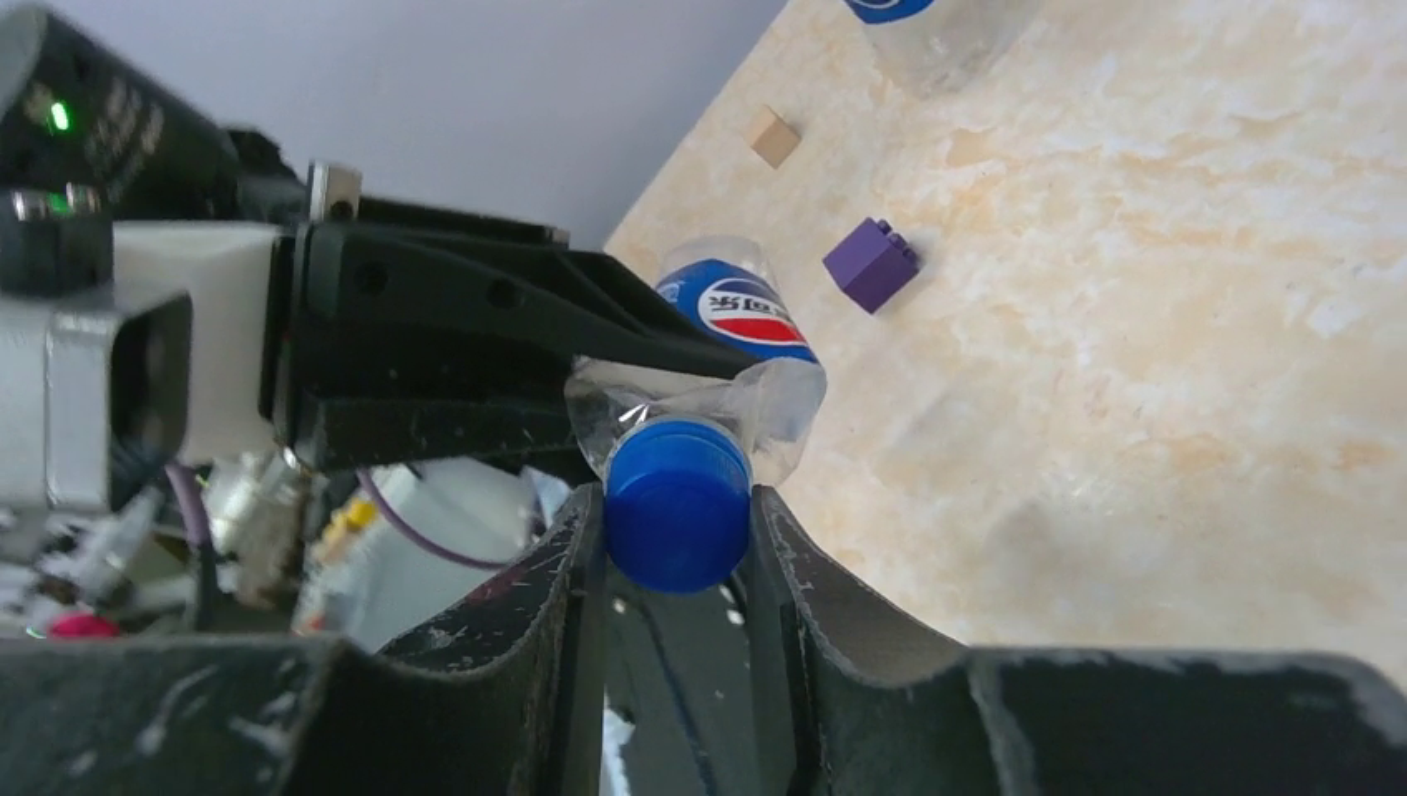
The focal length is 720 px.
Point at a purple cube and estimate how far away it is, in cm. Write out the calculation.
Location: (871, 264)
Opposite edges: (842, 291), (901, 237)
Apparent size = √((901 - 842)² + (291 - 237)²) = 80 px
Physical size ≈ 4.5 cm
Distance = focal length × physical size / apparent size = 720 × 4.5 / 80 = 40.5 cm
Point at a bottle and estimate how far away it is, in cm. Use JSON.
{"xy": [686, 438], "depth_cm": 14.4}
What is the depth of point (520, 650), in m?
0.070
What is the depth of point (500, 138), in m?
0.693
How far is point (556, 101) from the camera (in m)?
0.692
